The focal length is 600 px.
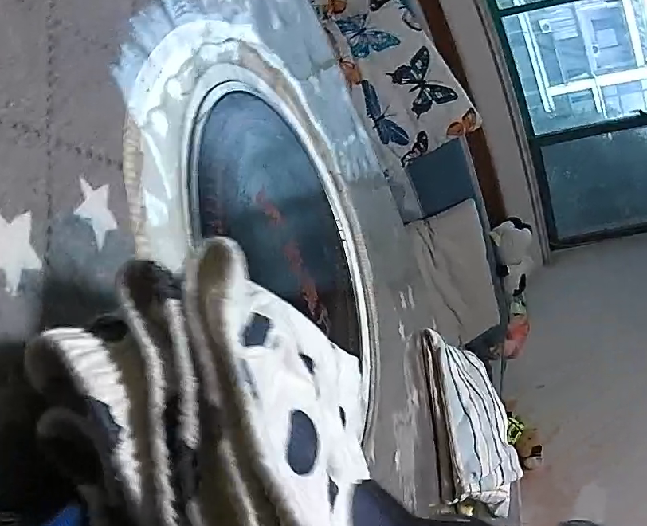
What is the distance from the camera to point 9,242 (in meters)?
0.16

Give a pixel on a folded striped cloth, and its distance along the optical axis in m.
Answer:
[468,418], 0.692 m

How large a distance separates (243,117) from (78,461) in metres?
0.27

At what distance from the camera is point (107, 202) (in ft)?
0.69

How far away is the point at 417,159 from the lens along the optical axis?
2232mm

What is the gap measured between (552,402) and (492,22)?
1741 mm

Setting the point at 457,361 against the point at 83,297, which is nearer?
the point at 83,297

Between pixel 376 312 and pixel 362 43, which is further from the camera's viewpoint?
pixel 362 43

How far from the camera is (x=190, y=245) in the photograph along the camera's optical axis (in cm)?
26.0

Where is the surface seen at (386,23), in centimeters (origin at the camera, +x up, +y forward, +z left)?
(80.3, 187.8, -22.9)

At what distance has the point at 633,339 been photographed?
261.2 cm

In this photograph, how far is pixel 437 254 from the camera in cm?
236.7

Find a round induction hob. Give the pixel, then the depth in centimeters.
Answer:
(273,202), 37.1 centimeters

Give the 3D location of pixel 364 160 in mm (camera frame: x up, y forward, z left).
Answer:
(110, 631, -45)

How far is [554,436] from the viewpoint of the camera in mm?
2350

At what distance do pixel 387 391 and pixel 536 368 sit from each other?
7.917 ft

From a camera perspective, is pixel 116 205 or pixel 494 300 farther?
pixel 494 300

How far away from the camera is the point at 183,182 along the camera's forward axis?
0.27 metres

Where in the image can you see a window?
(600, 27)

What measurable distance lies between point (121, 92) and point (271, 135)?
17.1cm
